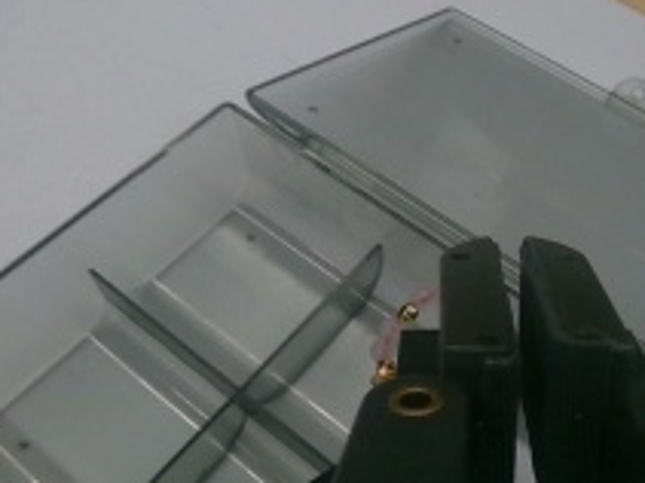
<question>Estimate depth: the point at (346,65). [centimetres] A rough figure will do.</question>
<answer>28 centimetres</answer>
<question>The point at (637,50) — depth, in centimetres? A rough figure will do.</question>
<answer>28 centimetres</answer>
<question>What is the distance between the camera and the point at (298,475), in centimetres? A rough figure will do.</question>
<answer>19 centimetres</answer>
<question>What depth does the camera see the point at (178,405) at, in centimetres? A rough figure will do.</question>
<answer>21 centimetres</answer>
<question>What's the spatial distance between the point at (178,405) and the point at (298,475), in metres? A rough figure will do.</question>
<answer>0.04 metres</answer>
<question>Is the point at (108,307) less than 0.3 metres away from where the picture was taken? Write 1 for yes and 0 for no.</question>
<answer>1</answer>
